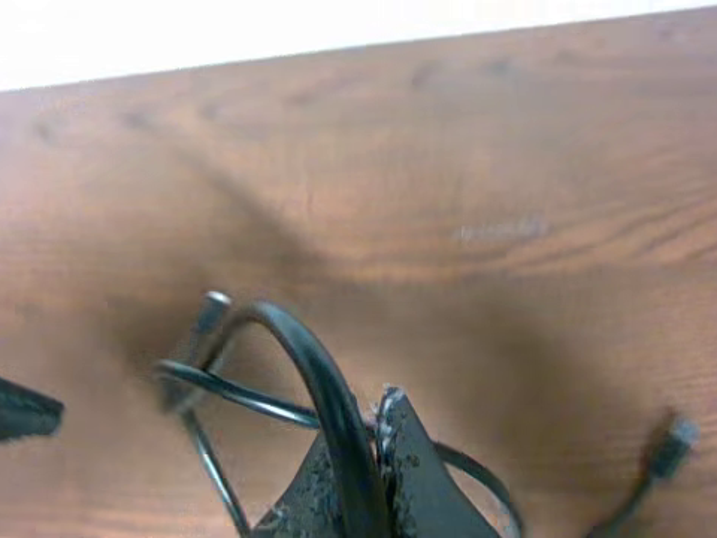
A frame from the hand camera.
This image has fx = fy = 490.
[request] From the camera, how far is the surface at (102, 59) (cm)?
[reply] I'd estimate 60.0 centimetres.
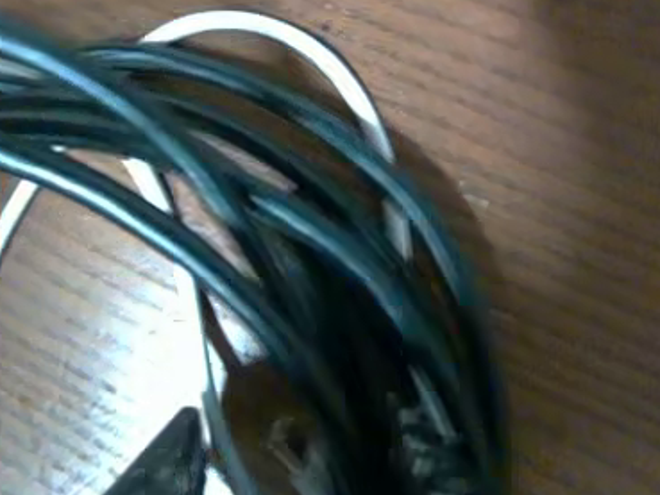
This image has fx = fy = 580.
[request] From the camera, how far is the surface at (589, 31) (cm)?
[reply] I'd estimate 9.8 centimetres.
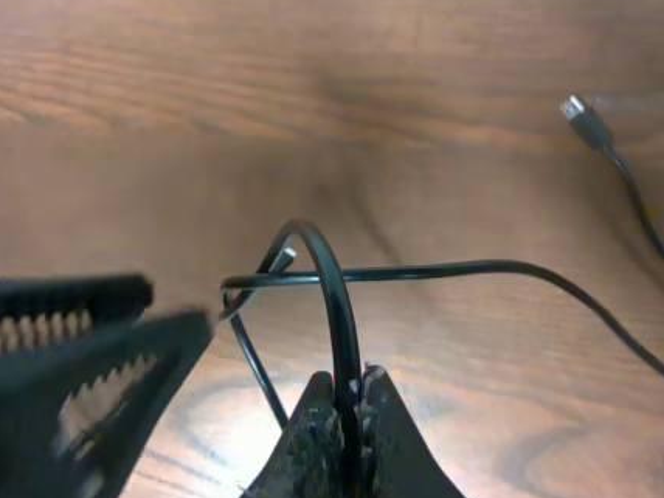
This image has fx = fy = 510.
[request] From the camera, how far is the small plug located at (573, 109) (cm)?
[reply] I'd estimate 35.4 centimetres.
